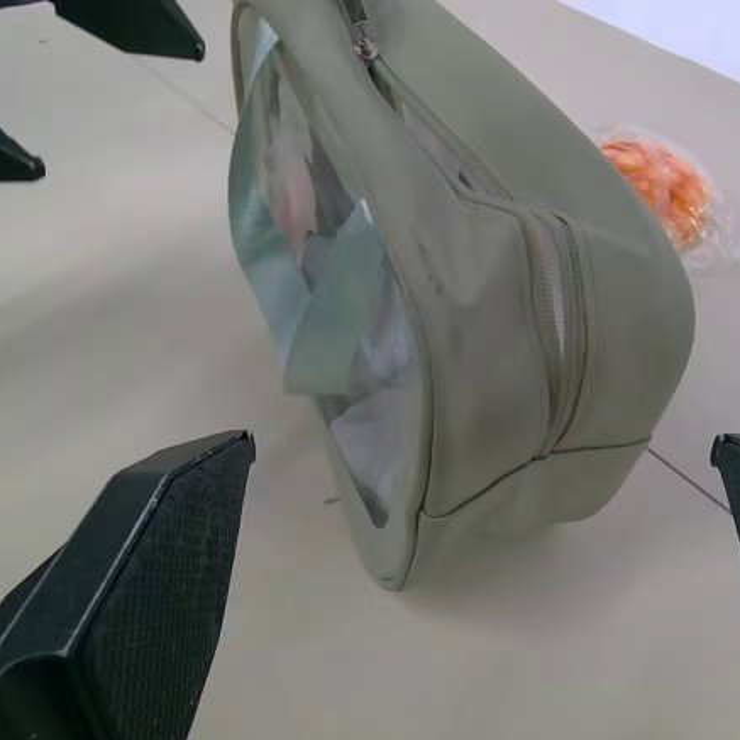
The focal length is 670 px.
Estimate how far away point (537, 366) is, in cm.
17.4
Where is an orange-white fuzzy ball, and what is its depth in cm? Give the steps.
Position in the image: (661, 178)
Endpoints: (632, 137), (707, 233)
Apparent span = √((707 - 632)² + (233 - 137)²) = 122 px
Physical span ≈ 8.1 cm
Distance = focal length × physical span / apparent span = 670 × 8.1 / 122 = 44.5 cm
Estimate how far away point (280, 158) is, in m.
0.241
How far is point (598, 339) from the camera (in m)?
0.176
